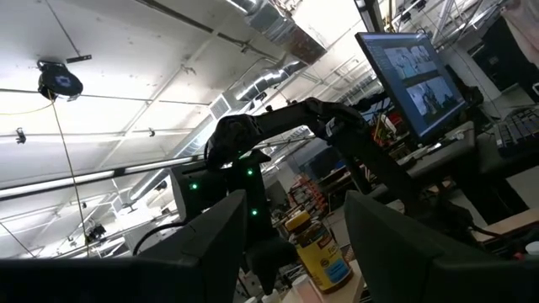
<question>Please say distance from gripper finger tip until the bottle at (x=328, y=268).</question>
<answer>~15.6 inches</answer>
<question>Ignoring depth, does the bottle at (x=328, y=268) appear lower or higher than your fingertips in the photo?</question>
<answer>lower</answer>
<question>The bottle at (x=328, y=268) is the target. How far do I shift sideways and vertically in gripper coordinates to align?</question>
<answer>3.3 inches right, 11.0 inches down</answer>
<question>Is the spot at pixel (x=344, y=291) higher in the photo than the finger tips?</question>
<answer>no</answer>
